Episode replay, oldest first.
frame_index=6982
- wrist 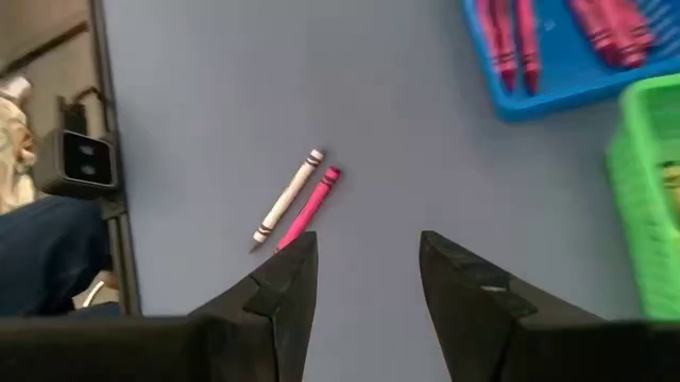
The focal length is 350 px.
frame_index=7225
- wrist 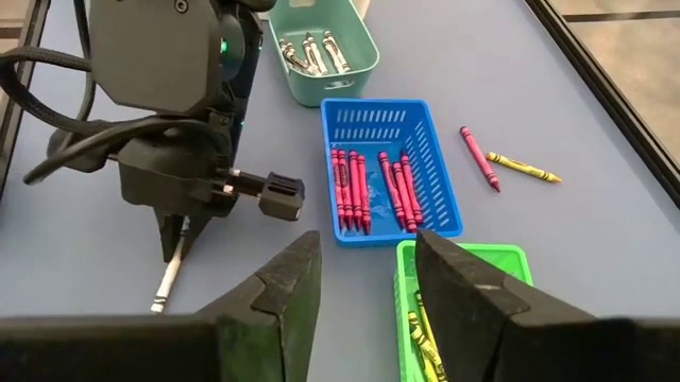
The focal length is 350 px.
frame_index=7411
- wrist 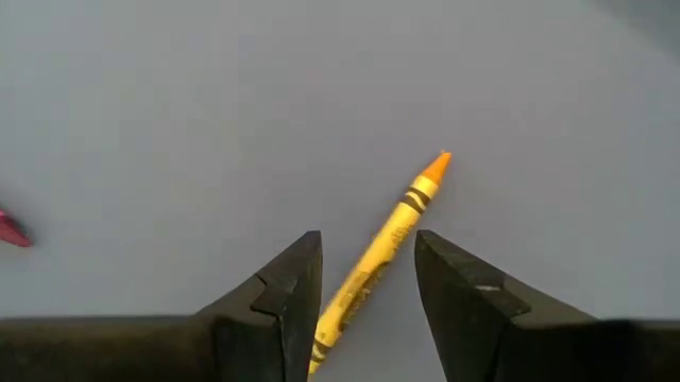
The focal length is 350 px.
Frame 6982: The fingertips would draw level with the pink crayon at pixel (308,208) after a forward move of 12.5 centimetres.
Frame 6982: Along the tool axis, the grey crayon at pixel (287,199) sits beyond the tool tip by 13.0 centimetres.
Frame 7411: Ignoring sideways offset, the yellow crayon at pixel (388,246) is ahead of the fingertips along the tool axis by 0.8 centimetres.
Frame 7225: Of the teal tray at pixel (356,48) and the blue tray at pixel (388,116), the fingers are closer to the blue tray.
